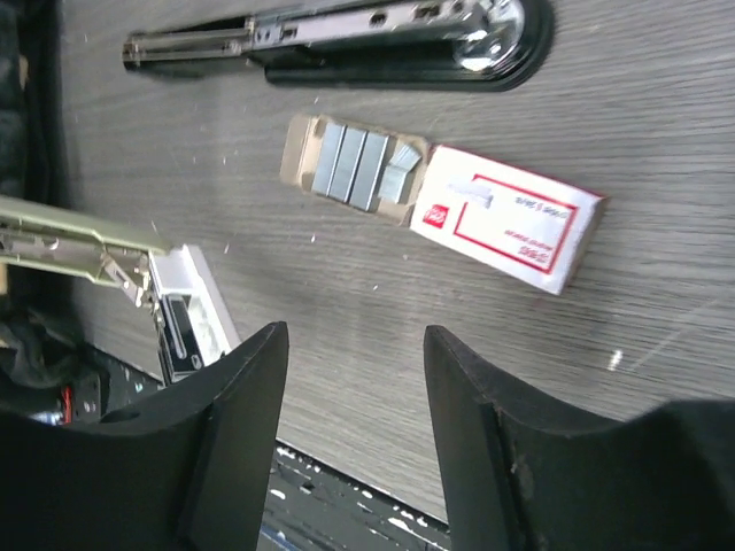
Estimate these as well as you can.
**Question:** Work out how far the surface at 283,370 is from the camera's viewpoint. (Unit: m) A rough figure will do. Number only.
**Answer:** 0.15

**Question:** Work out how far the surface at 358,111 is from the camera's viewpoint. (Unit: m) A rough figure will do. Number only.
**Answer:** 0.23

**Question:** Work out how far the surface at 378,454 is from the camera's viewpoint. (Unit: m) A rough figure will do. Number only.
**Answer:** 0.24

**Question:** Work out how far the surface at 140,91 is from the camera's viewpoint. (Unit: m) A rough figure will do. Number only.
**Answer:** 0.35

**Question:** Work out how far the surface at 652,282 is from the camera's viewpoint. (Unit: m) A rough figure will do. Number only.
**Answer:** 0.16

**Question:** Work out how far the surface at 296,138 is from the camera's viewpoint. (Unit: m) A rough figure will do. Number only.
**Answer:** 0.26

